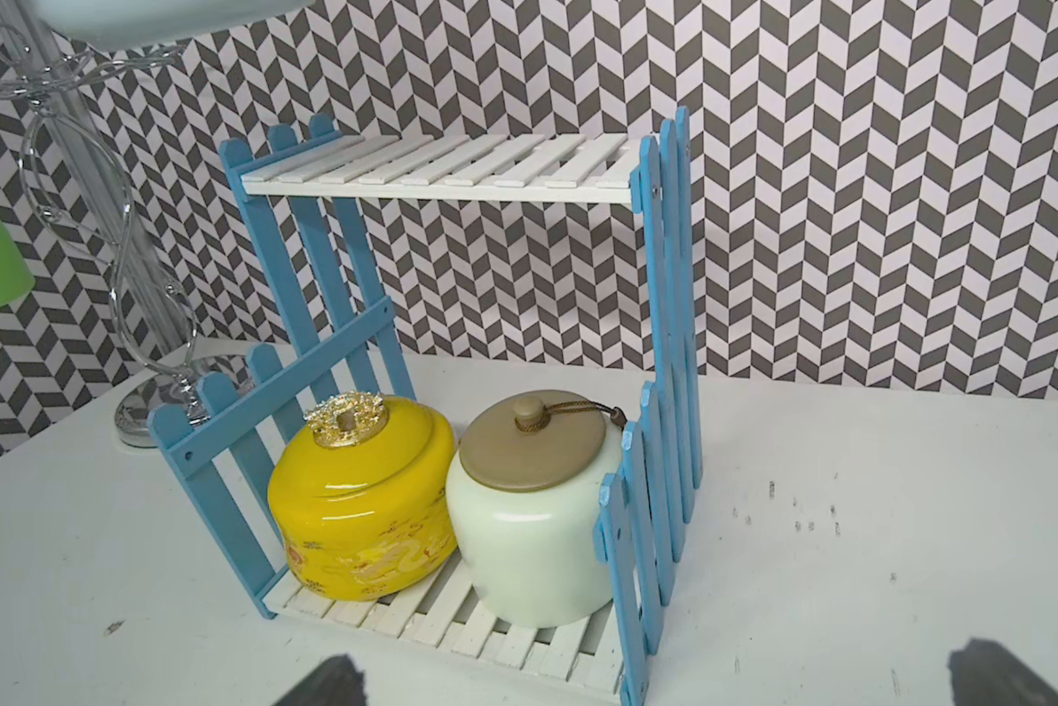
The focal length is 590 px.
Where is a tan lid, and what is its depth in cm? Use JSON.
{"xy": [527, 447], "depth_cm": 38.1}
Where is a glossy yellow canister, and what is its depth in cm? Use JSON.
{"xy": [361, 469], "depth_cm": 39.5}
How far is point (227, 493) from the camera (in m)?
0.416
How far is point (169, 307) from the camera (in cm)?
81.4
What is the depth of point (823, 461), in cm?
53.8
